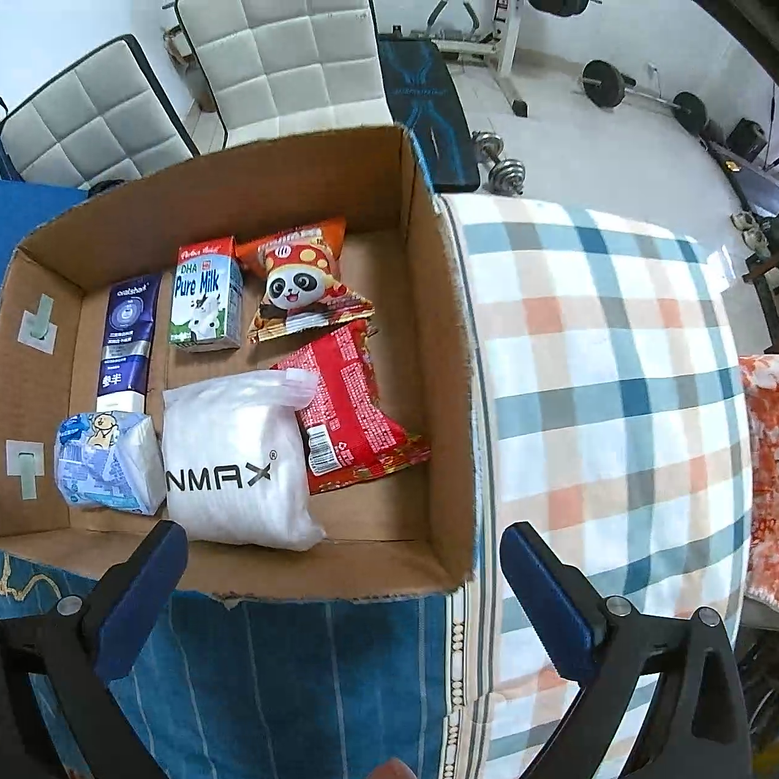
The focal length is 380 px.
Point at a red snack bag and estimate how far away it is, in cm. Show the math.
Location: (353, 443)
Endpoints: (322, 337), (373, 479)
Size in the image = √((373 - 322)² + (479 - 337)²) = 151 px
True size ≈ 9.0 cm
Distance = focal length · true size / size in the image = 380 · 9.0 / 151 = 22.6 cm
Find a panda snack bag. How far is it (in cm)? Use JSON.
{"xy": [302, 294], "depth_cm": 21.5}
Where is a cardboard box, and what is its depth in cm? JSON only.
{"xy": [401, 534], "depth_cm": 22.2}
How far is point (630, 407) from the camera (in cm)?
22.1
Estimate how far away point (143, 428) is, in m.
0.222
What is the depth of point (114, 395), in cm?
23.9
